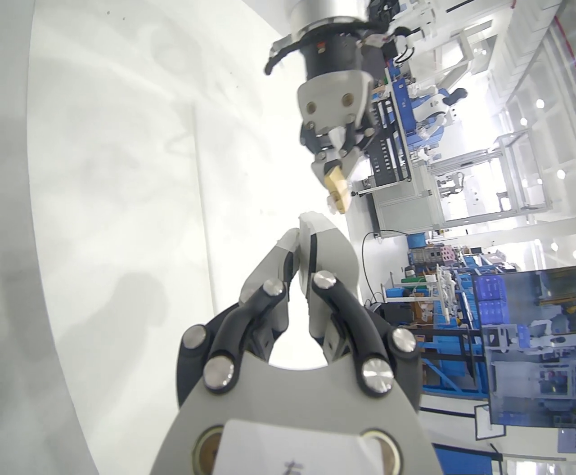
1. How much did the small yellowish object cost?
I can't tell its price from a photo.
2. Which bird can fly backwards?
A hummingbird can fly backwards.
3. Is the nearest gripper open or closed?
Closed, or nearly so
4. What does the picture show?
A wrist camera view of a gripper over a white surface, facing another robot gripper that holds a small yellowish object, with a cluttered workshop or lab to the right.
5. So how far away from us is the surface at (92, 53) in this picture?
0.19 m
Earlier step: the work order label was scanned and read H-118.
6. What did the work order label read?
H-118
